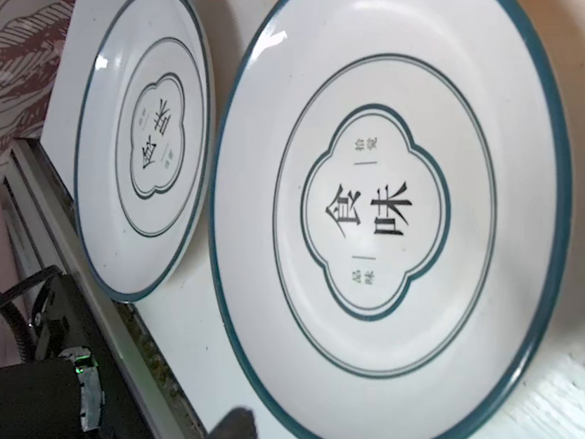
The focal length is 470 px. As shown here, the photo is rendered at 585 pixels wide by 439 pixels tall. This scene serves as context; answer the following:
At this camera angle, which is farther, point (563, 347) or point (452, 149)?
point (452, 149)

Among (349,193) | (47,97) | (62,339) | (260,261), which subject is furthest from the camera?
(47,97)

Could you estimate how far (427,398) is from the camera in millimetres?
158

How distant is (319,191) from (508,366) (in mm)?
109

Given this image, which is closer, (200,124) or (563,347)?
(563,347)

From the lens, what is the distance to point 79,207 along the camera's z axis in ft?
1.273

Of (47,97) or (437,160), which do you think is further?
(47,97)

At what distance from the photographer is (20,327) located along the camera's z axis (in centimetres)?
47.2

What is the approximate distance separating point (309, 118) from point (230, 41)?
0.089 meters

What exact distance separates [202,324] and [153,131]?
0.120 m

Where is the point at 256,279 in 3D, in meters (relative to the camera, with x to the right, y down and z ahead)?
(-0.013, 0.025, 0.235)

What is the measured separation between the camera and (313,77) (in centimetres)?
21.7

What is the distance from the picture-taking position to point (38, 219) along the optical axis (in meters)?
0.523

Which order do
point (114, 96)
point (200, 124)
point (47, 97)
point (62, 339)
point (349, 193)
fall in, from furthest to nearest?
point (47, 97), point (62, 339), point (114, 96), point (200, 124), point (349, 193)

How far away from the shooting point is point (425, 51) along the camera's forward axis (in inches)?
6.63

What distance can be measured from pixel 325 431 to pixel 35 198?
0.444m

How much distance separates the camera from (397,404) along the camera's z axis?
16.8cm

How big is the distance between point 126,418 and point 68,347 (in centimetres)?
9.8

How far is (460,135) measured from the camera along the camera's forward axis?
0.156 metres

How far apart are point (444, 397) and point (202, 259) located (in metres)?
0.176

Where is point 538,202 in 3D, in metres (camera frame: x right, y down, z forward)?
(0.070, -0.004, 0.124)

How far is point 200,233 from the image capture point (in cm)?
29.8

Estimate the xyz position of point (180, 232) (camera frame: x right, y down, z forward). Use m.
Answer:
(-0.057, 0.005, 0.296)
